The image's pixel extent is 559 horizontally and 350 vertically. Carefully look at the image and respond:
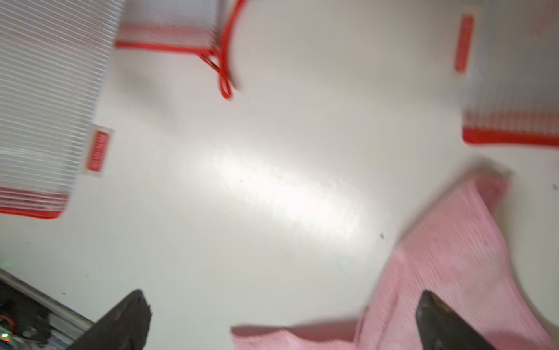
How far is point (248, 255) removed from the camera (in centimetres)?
22.0

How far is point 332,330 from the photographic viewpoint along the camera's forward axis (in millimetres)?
224

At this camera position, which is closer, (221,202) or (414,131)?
(414,131)

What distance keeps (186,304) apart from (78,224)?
0.423 ft

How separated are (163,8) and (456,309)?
0.273 m

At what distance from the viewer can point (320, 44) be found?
0.151 meters

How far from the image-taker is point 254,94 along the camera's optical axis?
170 millimetres

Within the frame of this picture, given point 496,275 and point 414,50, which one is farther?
point 496,275

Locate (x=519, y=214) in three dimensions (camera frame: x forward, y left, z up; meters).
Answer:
(0.159, -0.142, -0.021)

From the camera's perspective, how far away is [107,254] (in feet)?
0.865

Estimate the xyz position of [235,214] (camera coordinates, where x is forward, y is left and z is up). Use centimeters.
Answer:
(20.8, 3.4, -2.8)

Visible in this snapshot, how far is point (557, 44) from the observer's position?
0.124m

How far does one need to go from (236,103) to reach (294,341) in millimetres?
196

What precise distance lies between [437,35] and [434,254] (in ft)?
0.416

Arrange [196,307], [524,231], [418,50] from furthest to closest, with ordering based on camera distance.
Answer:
[196,307], [524,231], [418,50]

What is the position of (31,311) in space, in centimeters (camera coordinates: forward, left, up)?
(34.1, 31.8, -16.1)

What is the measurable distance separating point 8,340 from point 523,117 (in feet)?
1.975

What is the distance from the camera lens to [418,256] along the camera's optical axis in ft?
0.599

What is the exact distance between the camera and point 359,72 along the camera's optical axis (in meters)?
0.151

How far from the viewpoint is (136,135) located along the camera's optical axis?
0.668 ft

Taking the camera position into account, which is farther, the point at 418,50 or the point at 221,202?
the point at 221,202

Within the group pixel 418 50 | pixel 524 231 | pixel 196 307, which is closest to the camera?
pixel 418 50

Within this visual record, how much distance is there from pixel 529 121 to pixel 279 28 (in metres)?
0.142
